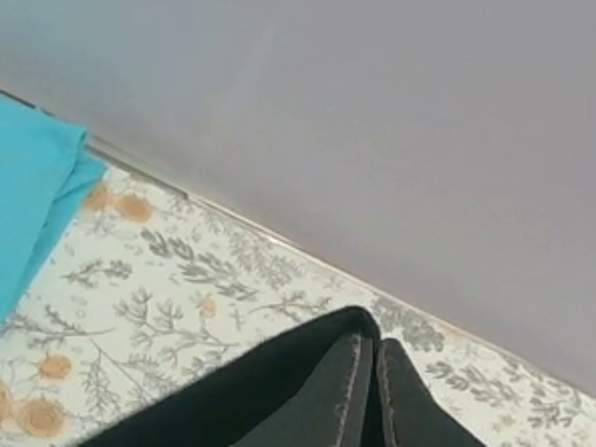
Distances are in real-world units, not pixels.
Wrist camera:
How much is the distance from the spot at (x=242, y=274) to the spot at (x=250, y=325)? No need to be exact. approximately 2 inches
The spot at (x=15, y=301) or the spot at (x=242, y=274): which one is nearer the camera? the spot at (x=15, y=301)
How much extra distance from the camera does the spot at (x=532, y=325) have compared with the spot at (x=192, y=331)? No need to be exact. approximately 5 inches
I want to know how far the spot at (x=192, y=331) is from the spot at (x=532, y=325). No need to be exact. approximately 13 inches
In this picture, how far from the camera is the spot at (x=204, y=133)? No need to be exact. approximately 27 inches
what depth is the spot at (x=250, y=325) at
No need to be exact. approximately 26 inches
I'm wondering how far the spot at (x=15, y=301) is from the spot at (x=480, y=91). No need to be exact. approximately 15 inches
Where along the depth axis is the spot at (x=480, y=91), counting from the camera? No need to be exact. approximately 24 inches
